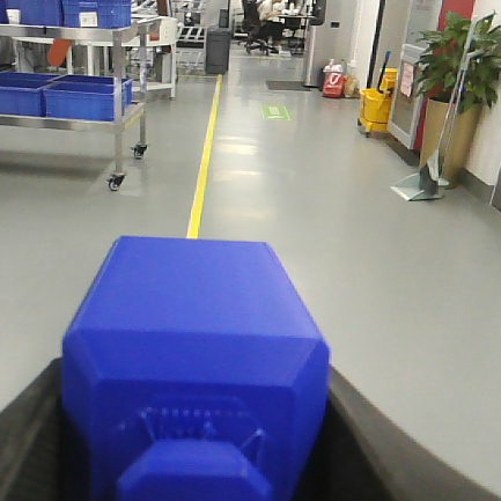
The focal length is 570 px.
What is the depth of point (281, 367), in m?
0.091
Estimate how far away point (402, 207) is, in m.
3.276
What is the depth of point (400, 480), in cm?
7.5
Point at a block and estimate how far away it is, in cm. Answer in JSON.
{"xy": [194, 311], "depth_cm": 10.7}
